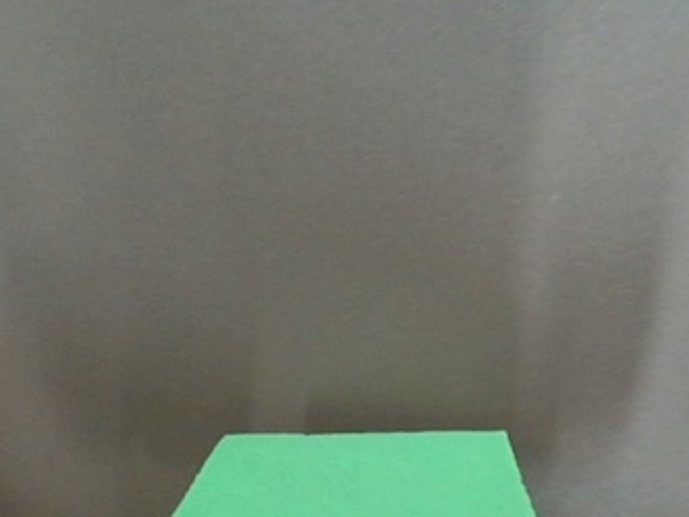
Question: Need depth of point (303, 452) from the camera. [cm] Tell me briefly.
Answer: Point (303, 452) is at a depth of 15.5 centimetres.

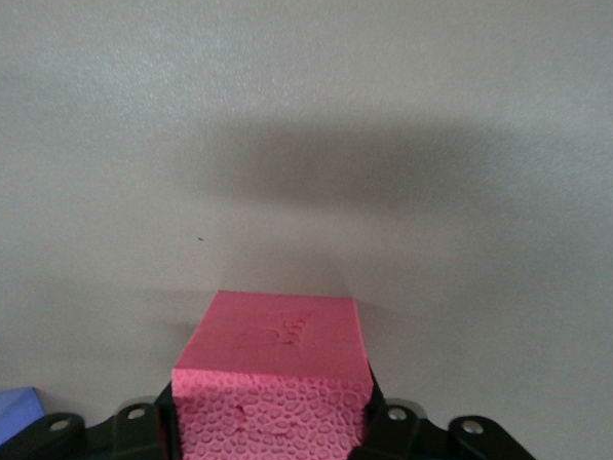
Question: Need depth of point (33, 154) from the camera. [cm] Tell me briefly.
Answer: Point (33, 154) is at a depth of 15.9 centimetres.

